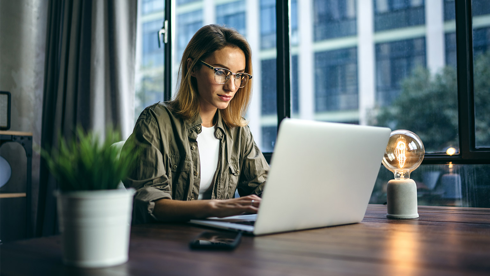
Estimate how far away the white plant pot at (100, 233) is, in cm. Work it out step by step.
Edges: (95, 190), (95, 268)
Actual span across the line of sight ≈ 11.4 cm
Span in the image = 268 - 190 = 78 px
Focal length ≈ 360 px
Distance = focal length × actual span / span in the image = 360 × 11.4 / 78 = 52.6 cm
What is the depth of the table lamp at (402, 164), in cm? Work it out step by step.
Edges: (406, 130), (397, 218)
Actual span across the line of sight ≈ 27.9 cm
Span in the image = √((406 - 397)² + (218 - 130)²) = 88 px
Distance = focal length × actual span / span in the image = 360 × 27.9 / 88 = 114.1 cm
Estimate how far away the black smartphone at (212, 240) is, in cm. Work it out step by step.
Edges: (190, 241), (240, 241)
Actual span across the line of sight ≈ 9.3 cm
Span in the image = 240 - 190 = 50 px
Distance = focal length × actual span / span in the image = 360 × 9.3 / 50 = 67.0 cm
